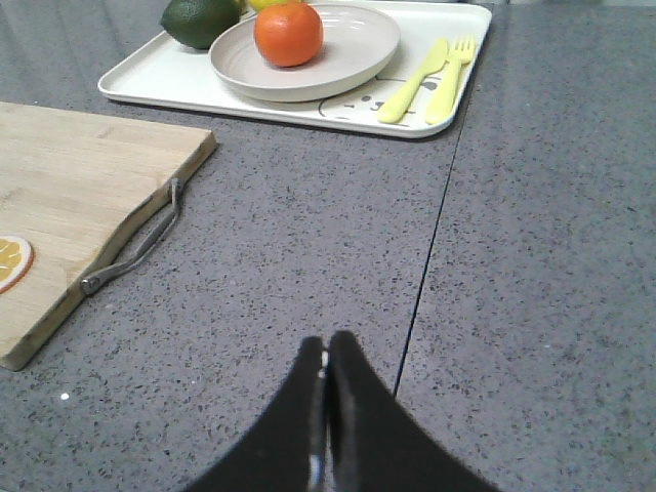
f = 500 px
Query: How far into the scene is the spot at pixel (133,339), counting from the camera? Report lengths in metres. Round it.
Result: 0.31 m
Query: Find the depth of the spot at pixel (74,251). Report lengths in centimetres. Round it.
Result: 35 cm
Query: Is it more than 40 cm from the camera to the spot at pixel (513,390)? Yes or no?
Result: no
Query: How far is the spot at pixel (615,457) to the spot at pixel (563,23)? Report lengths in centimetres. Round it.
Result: 49 cm
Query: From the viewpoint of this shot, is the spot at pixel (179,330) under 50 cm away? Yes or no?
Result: yes
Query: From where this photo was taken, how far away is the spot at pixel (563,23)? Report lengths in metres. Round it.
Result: 0.57 m
